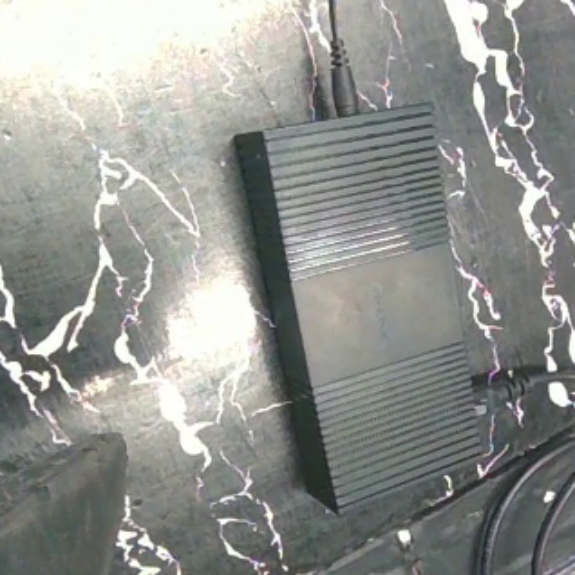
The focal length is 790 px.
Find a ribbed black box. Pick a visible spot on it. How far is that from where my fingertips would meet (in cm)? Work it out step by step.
Where the fingertips would meet: pixel (353, 455), depth ≈ 14.9 cm
Ribbed black box: pixel (344, 181), depth ≈ 26.8 cm
Forward = object depth - fingertip depth = 26.8 - 14.9 = 11.9 cm
Right of the fingertips ≈ -0.5 cm
Down from the fingertips ≈ -7.9 cm
Distance = √(forward² + right² + down²) = √(11.9² + (-0.5)² + (-7.9)²) = 14.3 cm
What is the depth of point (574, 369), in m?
0.359
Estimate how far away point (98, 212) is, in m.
0.258
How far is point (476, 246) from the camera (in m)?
0.326
